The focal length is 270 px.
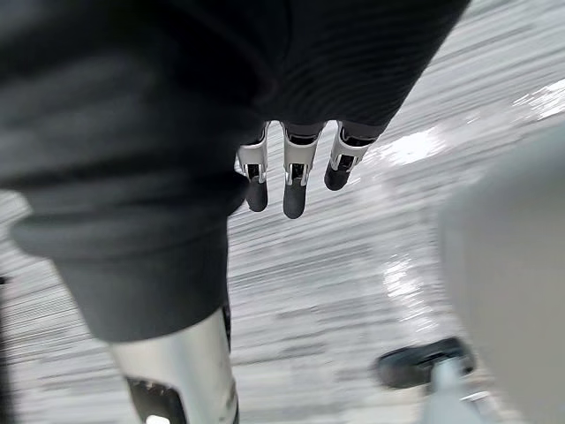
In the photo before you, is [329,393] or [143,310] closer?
[143,310]

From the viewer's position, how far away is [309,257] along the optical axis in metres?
0.550

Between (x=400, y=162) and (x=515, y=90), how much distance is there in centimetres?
22.4

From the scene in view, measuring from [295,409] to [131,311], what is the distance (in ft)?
1.986

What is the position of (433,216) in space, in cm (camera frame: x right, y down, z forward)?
(28.7, -1.0, 48.3)

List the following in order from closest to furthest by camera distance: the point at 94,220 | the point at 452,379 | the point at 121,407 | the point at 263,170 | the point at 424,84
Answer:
the point at 94,220, the point at 263,170, the point at 452,379, the point at 424,84, the point at 121,407

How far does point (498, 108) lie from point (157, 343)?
63.1 centimetres

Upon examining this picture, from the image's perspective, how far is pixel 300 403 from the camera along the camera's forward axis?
20.99 inches

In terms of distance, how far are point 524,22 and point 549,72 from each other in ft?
0.349

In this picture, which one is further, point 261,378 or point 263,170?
point 261,378

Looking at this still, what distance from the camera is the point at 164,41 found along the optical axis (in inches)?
1.52

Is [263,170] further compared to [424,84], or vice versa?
[424,84]

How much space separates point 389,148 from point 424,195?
0.362 ft

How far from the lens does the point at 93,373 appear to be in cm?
75.7

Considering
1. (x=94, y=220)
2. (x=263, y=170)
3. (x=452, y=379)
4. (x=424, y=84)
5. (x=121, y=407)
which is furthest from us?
(x=121, y=407)

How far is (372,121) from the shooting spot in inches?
3.41

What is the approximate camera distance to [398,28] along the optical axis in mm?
52

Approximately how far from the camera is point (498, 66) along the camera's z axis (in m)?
0.472

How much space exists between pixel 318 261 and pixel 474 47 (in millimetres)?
496

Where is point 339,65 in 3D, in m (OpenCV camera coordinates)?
(0.015, -0.035, 0.060)

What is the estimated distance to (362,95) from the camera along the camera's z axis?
0.071 m

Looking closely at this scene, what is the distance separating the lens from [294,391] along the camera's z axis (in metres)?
0.539

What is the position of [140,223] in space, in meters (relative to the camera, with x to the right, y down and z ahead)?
(-0.024, 0.000, 0.048)
